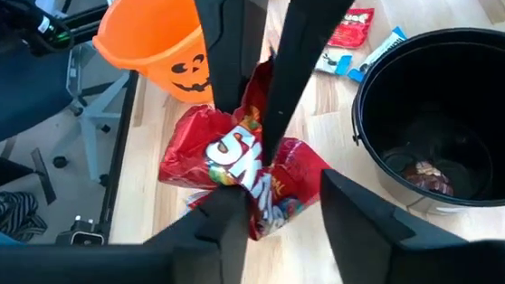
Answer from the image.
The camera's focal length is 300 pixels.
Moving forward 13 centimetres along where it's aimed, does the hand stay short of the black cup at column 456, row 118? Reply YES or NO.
YES.
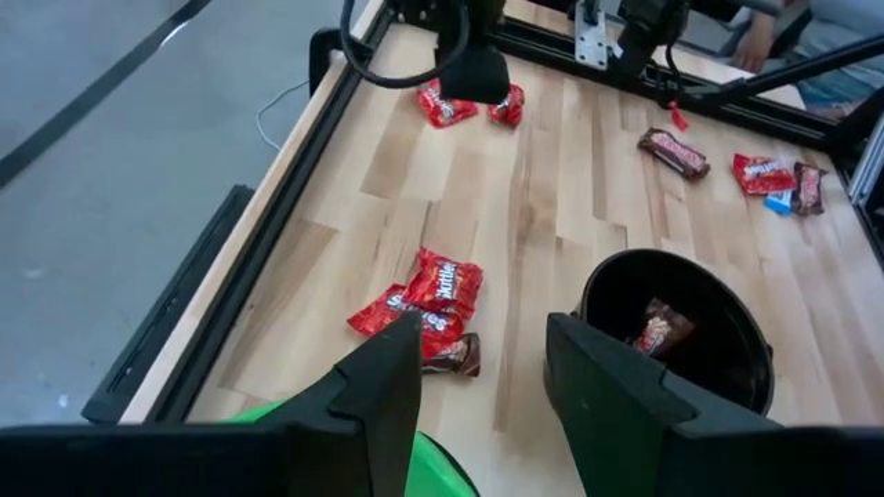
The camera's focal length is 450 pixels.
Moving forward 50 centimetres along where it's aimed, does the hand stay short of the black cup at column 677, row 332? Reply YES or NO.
NO.
